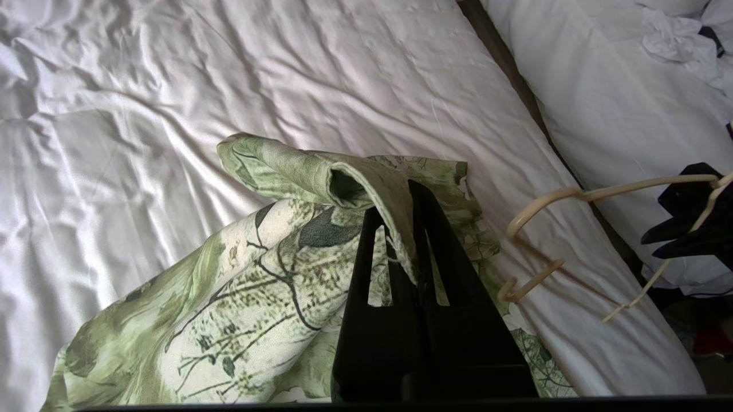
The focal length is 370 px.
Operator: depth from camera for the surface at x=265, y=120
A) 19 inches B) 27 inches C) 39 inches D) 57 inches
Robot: A) 19 inches
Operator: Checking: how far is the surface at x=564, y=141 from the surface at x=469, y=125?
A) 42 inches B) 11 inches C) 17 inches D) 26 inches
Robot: D) 26 inches
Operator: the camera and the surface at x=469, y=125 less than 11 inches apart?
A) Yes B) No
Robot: B) No
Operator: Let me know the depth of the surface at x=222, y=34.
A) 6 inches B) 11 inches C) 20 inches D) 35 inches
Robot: C) 20 inches
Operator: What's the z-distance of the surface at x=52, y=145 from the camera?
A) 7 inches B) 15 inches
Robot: B) 15 inches
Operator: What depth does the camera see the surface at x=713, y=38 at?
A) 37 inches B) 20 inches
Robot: A) 37 inches
